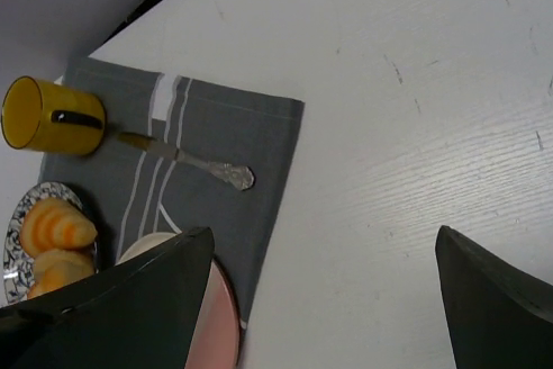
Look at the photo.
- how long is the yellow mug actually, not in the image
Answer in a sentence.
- The longest side of the yellow mug is approximately 4.7 inches.
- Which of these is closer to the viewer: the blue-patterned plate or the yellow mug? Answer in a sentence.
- Checking the blue-patterned plate against the yellow mug, the one with less depth is the yellow mug.
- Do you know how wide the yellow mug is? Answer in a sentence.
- The yellow mug has a width of 3.2 inches.
